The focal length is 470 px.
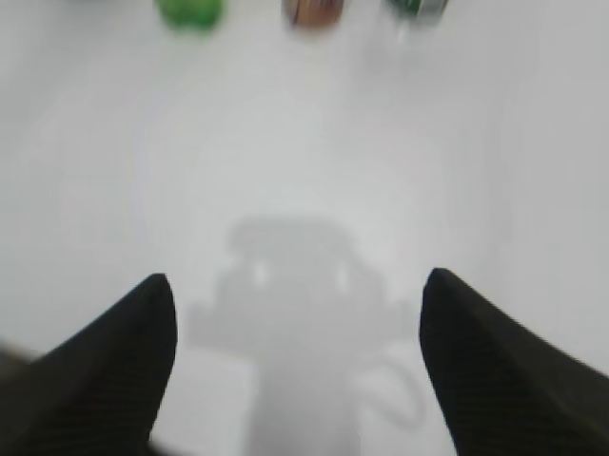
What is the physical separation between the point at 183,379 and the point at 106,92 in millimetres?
249

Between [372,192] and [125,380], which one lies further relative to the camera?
[372,192]

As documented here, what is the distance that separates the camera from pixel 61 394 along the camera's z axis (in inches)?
2.75

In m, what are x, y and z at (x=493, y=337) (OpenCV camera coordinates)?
(0.034, 0.023, 0.085)

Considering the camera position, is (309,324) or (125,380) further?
(309,324)

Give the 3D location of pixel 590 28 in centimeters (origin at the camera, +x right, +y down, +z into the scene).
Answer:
(27.4, -17.6, 45.4)

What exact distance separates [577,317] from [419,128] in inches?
7.38

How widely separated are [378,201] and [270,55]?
170mm

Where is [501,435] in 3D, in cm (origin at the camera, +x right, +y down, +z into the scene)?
(3.3, 3.8, 7.9)

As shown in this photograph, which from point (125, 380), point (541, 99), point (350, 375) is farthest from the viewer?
point (541, 99)

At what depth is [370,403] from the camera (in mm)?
312

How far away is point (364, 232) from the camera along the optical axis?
36.0cm

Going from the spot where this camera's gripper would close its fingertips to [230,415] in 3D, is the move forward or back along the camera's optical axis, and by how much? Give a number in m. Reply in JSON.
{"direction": "forward", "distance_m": 0.186}

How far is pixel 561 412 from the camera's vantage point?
0.206 feet

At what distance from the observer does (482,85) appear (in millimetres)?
422

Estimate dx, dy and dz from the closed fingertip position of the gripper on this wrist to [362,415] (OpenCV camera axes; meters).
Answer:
(0.038, 0.110, 0.188)

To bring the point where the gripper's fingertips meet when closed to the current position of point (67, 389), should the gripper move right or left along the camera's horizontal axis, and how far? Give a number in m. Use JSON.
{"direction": "left", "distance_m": 0.035}

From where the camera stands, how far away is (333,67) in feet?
1.385

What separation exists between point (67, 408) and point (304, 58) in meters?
0.395

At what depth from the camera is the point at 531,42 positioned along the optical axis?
44.5 cm

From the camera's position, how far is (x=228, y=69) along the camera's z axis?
0.416 m

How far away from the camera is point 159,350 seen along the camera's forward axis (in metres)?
0.107

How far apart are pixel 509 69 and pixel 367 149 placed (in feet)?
0.529

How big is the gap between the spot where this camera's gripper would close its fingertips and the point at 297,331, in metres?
0.216

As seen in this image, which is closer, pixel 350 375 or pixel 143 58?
pixel 350 375

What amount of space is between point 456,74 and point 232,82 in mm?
201

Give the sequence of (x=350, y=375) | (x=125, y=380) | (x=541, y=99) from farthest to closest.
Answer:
(x=541, y=99) > (x=350, y=375) > (x=125, y=380)
